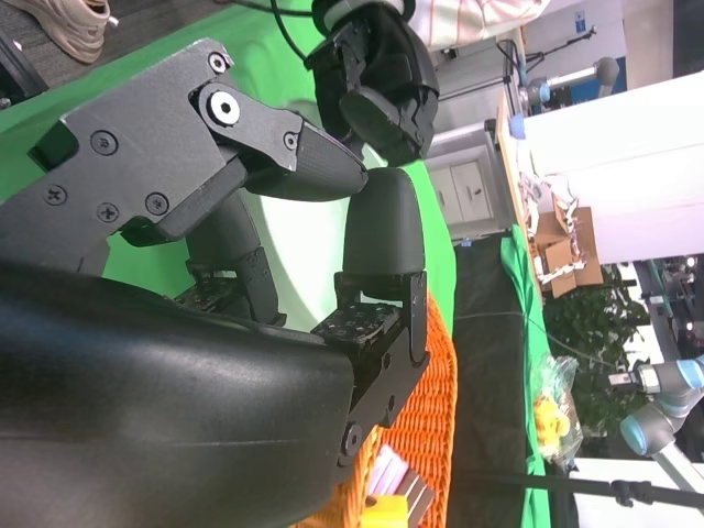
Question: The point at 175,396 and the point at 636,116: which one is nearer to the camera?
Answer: The point at 175,396.

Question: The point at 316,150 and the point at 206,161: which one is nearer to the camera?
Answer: The point at 206,161.

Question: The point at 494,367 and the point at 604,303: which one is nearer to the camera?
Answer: The point at 494,367.

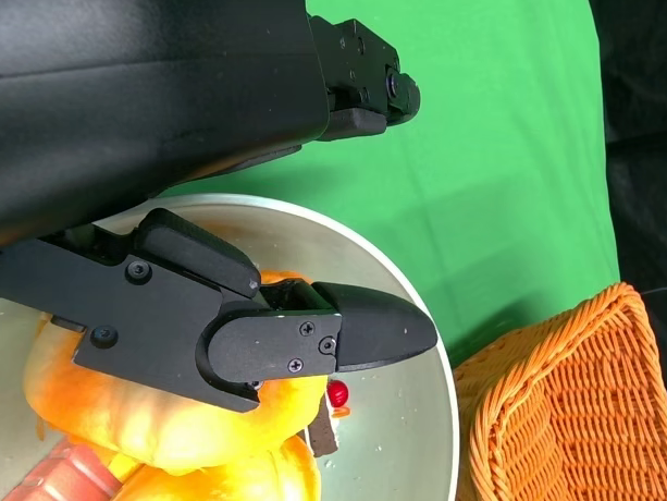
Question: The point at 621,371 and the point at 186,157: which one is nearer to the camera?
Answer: The point at 186,157.

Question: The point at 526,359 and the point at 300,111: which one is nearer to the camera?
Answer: The point at 300,111.

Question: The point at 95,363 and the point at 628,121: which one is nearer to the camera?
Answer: The point at 95,363.

